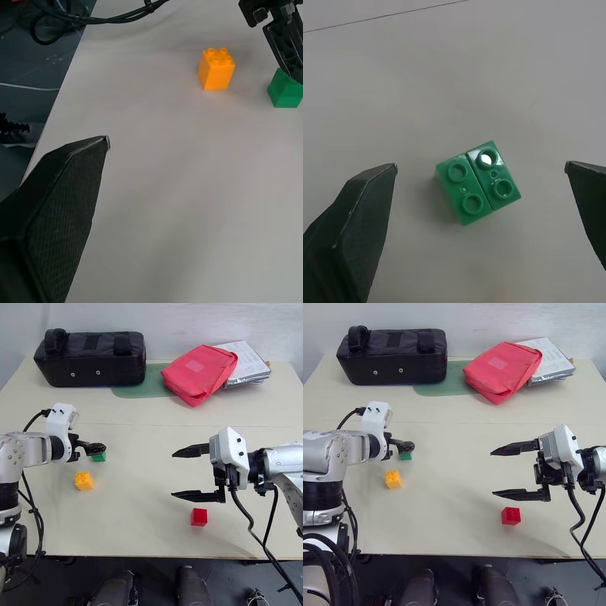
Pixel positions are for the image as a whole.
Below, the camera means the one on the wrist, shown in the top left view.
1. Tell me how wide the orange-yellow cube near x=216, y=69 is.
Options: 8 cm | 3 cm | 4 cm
4 cm
